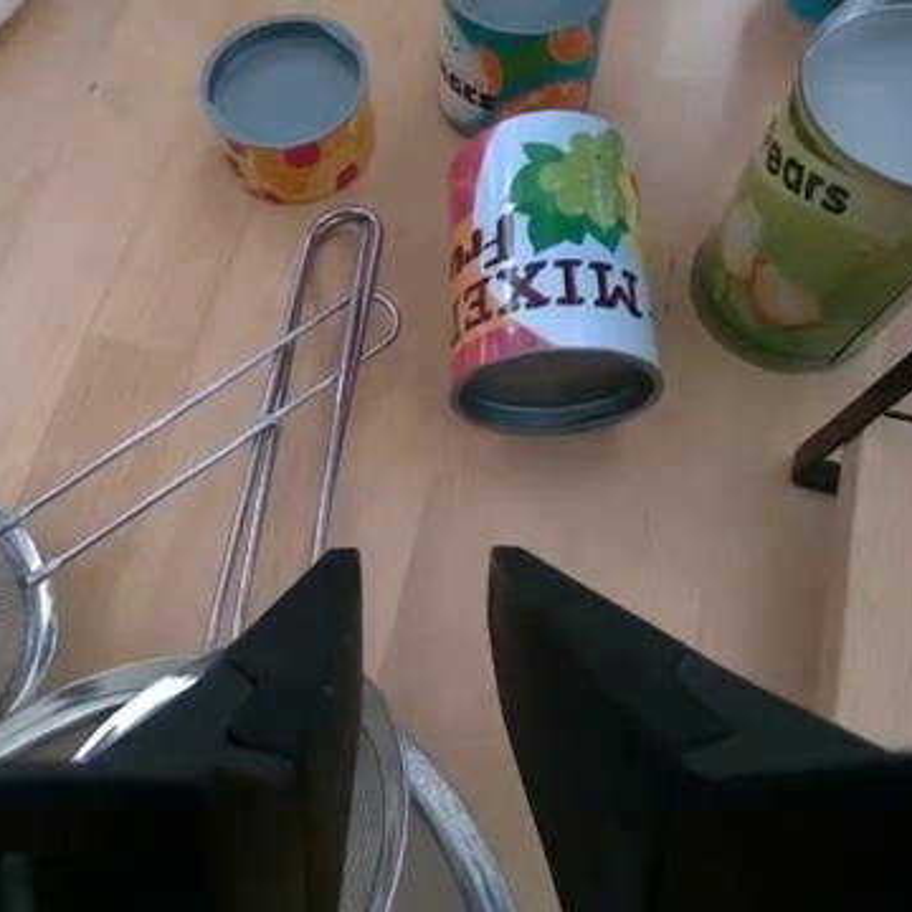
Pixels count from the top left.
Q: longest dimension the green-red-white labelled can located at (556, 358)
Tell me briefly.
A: 10.1 cm end to end.
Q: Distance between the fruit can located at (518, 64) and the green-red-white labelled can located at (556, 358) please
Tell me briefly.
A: Estimated: 12.0 cm.
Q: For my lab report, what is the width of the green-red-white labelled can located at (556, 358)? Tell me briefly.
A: Best guess: 5.7 cm.
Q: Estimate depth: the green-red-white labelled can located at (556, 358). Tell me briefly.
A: Maybe 23.5 cm.
